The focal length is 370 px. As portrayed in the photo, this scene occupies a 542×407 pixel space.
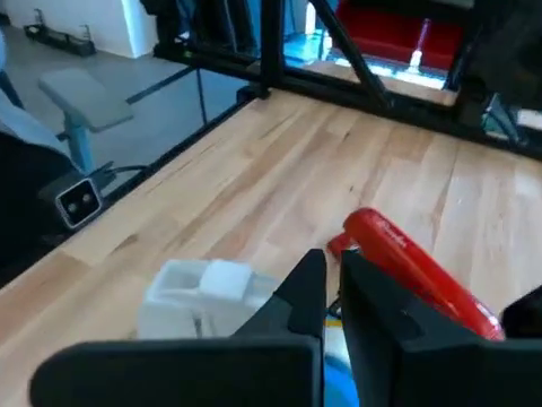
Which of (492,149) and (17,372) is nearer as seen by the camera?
(17,372)

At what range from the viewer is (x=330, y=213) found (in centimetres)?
45.0

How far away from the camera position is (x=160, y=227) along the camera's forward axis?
16.99 inches

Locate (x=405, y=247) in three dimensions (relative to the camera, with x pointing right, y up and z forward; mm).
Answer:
(126, -41, 327)

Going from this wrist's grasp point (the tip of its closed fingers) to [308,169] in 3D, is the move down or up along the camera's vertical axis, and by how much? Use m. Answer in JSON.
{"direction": "up", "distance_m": 0.069}

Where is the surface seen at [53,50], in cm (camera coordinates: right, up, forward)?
(-165.8, 117.5, 292.3)

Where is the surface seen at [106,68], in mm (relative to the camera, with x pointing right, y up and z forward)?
(-1154, 955, 2664)

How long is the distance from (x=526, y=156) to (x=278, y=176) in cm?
41.1

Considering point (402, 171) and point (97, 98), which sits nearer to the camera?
point (402, 171)

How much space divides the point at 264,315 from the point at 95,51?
131.37 inches

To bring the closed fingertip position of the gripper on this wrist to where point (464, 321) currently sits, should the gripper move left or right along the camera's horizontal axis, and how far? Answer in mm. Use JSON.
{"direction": "right", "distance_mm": 141}

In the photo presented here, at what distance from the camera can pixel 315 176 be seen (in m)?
0.51

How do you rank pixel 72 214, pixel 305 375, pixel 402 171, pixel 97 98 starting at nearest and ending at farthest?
pixel 305 375 < pixel 72 214 < pixel 402 171 < pixel 97 98

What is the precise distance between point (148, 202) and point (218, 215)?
9.0 centimetres

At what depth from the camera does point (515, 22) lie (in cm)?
12.3

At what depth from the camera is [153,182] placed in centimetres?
49.5

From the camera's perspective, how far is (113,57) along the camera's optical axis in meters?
2.82

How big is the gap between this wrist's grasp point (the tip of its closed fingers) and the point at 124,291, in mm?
312

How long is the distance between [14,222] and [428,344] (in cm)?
49.2

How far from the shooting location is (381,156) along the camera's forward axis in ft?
1.80

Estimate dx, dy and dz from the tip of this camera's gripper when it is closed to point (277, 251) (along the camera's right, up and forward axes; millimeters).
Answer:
(-13, -35, 297)

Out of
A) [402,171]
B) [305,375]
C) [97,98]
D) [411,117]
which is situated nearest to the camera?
[305,375]

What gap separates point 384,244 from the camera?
333mm

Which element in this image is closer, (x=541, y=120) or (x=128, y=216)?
(x=128, y=216)

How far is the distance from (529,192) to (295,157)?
342mm

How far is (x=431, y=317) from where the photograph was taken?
0.06m

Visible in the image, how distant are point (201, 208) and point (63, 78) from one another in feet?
2.04
